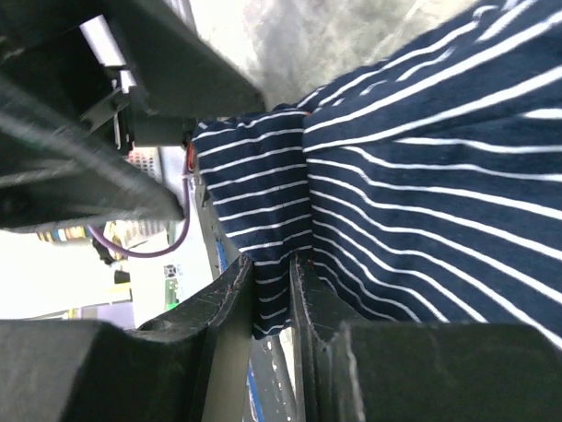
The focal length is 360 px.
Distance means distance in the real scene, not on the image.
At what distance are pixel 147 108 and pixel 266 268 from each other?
0.12 meters

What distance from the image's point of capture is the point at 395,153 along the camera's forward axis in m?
0.10

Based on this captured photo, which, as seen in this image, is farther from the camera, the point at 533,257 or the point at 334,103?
the point at 334,103

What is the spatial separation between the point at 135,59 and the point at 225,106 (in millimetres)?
50

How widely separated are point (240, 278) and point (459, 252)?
62 millimetres

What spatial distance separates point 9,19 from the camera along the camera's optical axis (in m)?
0.14

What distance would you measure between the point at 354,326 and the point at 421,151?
6.3cm

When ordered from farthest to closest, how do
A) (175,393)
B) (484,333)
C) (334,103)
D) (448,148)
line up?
(334,103)
(448,148)
(175,393)
(484,333)

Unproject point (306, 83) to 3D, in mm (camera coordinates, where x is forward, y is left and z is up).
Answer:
(163, -11, 58)

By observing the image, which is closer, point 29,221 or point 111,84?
point 29,221

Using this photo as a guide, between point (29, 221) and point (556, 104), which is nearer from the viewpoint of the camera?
point (556, 104)

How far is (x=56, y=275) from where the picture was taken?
243.6 centimetres

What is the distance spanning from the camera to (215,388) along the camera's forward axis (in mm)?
80

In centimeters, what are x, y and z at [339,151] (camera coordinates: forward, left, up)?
(11.6, -1.9, 1.9)

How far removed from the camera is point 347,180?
0.12 metres

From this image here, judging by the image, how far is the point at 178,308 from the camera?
0.287ft

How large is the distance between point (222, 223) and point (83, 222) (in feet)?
0.17

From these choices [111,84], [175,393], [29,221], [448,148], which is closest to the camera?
[175,393]

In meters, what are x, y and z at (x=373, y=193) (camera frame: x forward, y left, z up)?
(0.107, -0.028, 0.005)

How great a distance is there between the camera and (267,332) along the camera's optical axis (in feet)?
0.46

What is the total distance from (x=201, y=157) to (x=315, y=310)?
74mm

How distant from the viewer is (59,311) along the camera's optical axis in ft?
7.79

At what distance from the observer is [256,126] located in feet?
0.42
